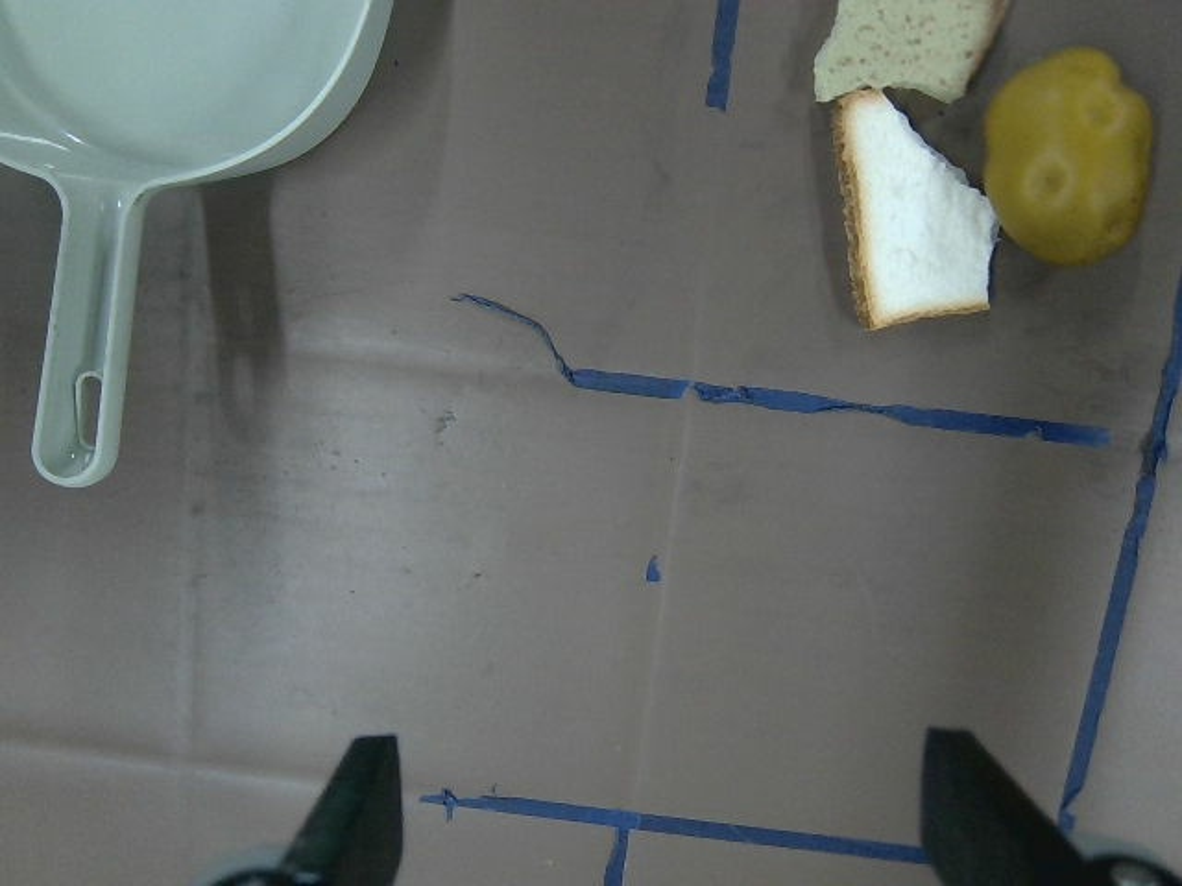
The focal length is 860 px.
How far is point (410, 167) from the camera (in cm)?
41.8
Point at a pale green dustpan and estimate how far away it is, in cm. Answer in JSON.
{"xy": [167, 74], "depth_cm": 41.3}
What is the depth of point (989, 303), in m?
0.405
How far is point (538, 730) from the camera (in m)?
0.466
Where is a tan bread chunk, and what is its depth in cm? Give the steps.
Pixel: (905, 48)
Edge pixels: (819, 51), (987, 51)
Size in pixels = 987 − 819 = 168 px
Actual size ≈ 7.6 cm
Depth = focal length × actual size / size in pixels = 860 × 7.6 / 168 = 38.9 cm
